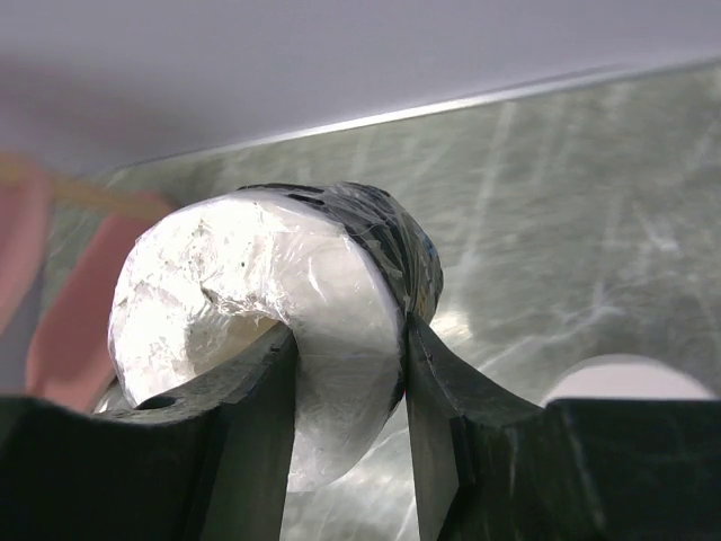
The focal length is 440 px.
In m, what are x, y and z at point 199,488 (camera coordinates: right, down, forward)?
(-0.023, 0.030, 0.060)

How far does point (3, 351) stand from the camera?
0.737 meters

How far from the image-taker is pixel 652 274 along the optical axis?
35.3 centimetres

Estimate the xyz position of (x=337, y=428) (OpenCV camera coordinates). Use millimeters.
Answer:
(-10, 48, 133)

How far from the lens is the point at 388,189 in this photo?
0.473 m

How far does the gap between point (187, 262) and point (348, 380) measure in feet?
0.200

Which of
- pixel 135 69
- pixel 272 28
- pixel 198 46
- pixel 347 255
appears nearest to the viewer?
pixel 347 255

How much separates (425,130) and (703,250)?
268 millimetres

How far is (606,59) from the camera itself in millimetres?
363

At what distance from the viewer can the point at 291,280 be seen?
12.8 centimetres

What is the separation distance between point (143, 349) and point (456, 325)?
0.319 metres

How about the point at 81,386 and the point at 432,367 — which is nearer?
the point at 432,367

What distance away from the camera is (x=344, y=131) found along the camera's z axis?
506mm

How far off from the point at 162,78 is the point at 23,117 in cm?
23.4

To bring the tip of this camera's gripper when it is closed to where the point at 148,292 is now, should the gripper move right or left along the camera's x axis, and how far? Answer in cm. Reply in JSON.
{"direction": "left", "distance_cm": 6.5}

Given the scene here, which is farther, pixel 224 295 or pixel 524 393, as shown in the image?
pixel 524 393

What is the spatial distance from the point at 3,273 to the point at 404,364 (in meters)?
0.489

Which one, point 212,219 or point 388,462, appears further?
point 388,462

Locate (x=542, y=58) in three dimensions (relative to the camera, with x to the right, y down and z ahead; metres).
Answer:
(0.144, -0.175, 0.365)

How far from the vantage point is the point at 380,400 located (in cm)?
12.9

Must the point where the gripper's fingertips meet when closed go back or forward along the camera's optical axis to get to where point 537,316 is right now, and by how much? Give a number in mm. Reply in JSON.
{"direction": "forward", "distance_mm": 240}

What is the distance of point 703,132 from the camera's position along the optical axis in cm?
34.9

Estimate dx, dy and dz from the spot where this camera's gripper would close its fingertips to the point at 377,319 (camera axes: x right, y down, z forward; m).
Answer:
(0.008, -0.004, -0.025)

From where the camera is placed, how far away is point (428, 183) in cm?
45.1

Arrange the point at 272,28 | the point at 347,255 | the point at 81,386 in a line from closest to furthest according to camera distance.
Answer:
the point at 347,255, the point at 272,28, the point at 81,386

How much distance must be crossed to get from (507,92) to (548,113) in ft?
0.145

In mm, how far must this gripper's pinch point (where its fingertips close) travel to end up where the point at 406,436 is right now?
319
